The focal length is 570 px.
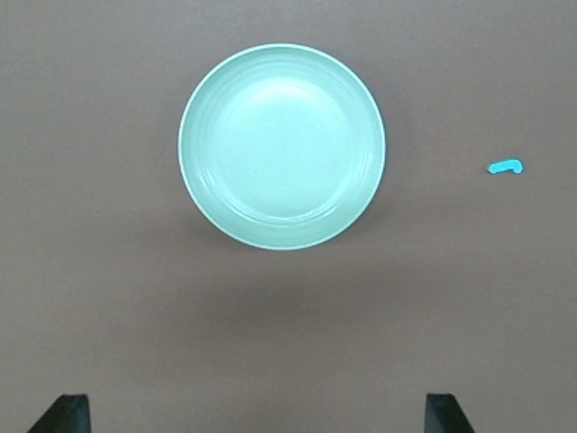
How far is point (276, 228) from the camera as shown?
567 mm

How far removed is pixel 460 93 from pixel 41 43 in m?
0.41

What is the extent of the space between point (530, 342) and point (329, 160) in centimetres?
29.3

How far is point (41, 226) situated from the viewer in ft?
1.92

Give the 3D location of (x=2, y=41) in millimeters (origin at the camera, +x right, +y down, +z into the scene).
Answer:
(-277, -169, 544)

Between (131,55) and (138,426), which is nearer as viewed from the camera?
(131,55)

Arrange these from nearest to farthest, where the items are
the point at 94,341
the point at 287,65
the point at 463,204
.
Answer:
the point at 287,65 → the point at 463,204 → the point at 94,341

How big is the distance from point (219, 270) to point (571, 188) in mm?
369

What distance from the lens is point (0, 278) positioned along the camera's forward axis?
599 millimetres

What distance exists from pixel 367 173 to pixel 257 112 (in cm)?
12.2

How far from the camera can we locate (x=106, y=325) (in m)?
0.61

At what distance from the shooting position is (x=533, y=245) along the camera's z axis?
58.3 cm

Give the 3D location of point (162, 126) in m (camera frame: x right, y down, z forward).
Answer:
(-0.125, -0.089, 0.561)

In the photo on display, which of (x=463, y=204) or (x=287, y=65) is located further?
(x=463, y=204)

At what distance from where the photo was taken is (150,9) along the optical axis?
53.6 centimetres

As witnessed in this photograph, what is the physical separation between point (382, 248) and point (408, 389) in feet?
0.53

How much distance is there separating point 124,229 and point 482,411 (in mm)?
431

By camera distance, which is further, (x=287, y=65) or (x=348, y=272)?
(x=348, y=272)

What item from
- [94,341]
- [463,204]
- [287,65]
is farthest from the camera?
[94,341]

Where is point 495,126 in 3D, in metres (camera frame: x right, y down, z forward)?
(0.205, -0.089, 0.557)

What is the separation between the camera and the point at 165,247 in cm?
58.9

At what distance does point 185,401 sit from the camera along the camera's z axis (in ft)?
2.06

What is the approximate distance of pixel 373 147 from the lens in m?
0.54
